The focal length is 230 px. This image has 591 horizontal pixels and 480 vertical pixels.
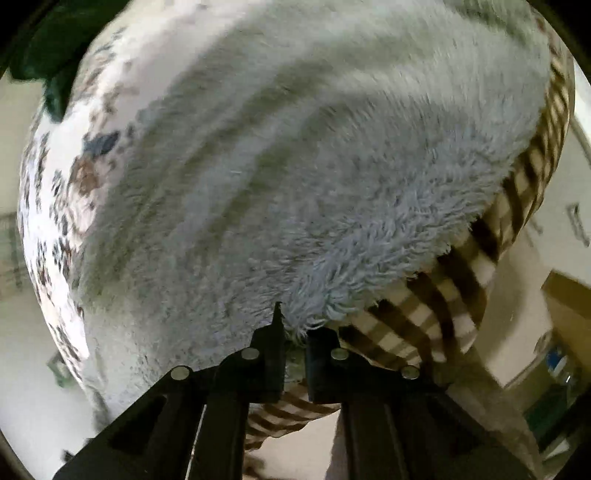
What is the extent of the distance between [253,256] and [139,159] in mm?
133

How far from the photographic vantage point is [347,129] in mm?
102

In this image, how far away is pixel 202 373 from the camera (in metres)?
0.07

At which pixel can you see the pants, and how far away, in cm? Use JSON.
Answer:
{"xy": [296, 166], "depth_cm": 11.3}

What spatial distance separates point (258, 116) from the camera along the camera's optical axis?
0.12 m

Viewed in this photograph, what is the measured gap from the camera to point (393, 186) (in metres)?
0.09

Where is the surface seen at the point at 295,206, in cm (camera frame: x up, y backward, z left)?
(2.2, -11.1, -0.1)

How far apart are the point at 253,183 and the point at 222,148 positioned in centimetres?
3.7

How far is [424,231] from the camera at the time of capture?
0.271 ft

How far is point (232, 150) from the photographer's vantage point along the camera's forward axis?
124mm

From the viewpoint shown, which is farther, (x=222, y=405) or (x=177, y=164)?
(x=177, y=164)

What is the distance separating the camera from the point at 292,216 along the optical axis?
0.364 feet

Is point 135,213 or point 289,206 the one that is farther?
point 135,213

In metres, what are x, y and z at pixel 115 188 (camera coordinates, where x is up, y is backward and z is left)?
(0.056, -0.149, 0.159)

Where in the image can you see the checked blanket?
(517,185)

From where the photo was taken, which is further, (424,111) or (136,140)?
(136,140)

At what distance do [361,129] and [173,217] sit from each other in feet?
0.42

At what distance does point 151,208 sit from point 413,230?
0.550ft

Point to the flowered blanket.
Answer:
[55, 207]

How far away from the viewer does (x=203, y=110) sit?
0.13 meters
